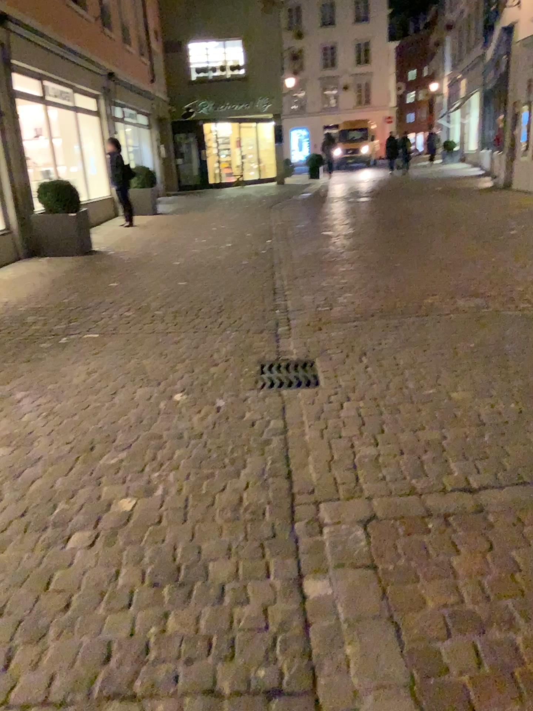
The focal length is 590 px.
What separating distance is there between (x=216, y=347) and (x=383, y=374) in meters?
1.27

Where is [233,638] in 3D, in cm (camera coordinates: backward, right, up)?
(-169, -9, -83)

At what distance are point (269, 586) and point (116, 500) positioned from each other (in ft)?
2.62

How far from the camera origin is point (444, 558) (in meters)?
1.97

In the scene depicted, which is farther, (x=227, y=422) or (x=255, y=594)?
(x=227, y=422)

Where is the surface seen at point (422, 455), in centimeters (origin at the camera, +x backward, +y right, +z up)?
(-263, 70, -48)

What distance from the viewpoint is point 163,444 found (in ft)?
9.37

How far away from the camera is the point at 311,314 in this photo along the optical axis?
16.1ft

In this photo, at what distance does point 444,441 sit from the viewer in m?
2.74

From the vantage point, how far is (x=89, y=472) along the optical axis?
261 centimetres

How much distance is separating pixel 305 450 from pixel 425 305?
8.48ft

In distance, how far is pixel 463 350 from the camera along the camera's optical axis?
389 centimetres

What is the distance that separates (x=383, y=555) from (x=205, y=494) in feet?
2.52

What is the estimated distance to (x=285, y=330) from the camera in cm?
453

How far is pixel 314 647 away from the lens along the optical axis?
5.44 ft

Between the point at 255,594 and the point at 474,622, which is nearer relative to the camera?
the point at 474,622

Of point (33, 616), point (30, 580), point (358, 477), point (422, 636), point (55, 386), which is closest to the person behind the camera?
point (422, 636)

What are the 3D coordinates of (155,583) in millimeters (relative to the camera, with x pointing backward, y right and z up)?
(-1919, -358, -767)

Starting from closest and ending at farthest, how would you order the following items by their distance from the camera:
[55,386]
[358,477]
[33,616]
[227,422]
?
[33,616]
[358,477]
[227,422]
[55,386]

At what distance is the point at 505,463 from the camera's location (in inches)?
99.6

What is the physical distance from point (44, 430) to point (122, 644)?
1.58m

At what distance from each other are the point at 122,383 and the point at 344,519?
1.89 metres
